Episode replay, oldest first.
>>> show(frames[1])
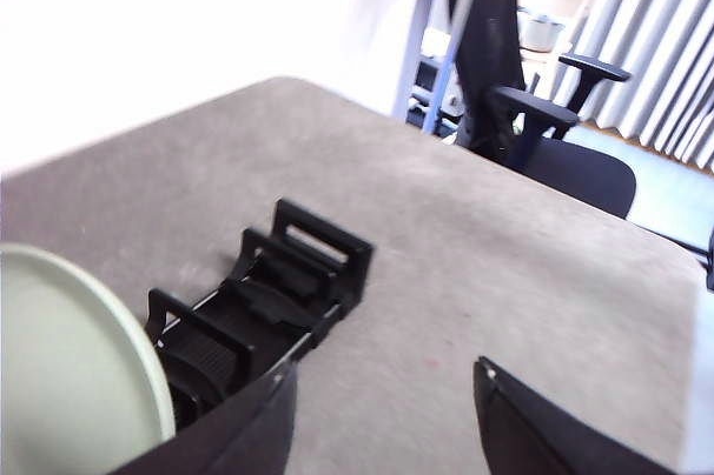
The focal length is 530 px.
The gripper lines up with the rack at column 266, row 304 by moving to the left.
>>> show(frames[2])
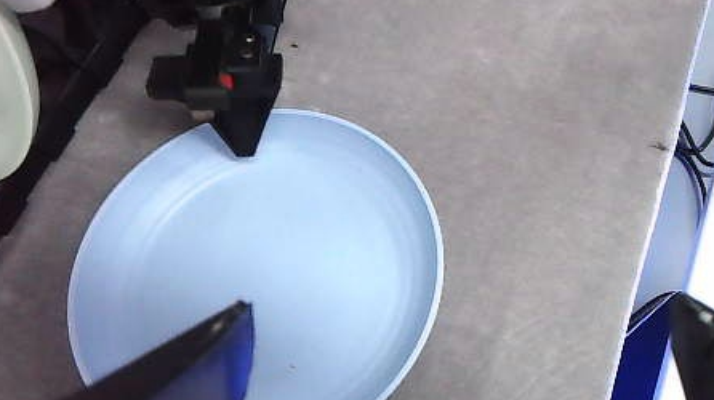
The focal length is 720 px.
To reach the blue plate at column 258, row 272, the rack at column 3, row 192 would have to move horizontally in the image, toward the right.
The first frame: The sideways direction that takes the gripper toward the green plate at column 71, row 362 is left.
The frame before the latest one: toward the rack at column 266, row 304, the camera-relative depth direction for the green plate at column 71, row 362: farther
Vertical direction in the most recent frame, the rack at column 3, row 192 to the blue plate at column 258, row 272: down.
